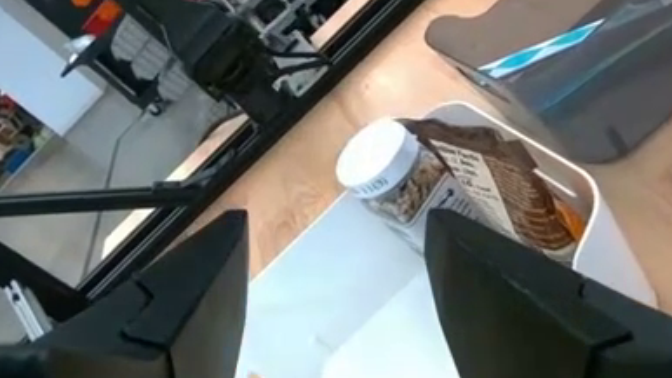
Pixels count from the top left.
Q: Is the white-lidded bottle sitting left or right of the fingertips? Reply in plain English.
A: Easy: right.
Q: Check: the brown pouch lies to the left of the end effector? Reply YES or NO.
A: NO
Q: From the fingertips, how far forward (along the gripper axis) is the brown pouch? Reply in plain English.
A: It's 11.8 cm.
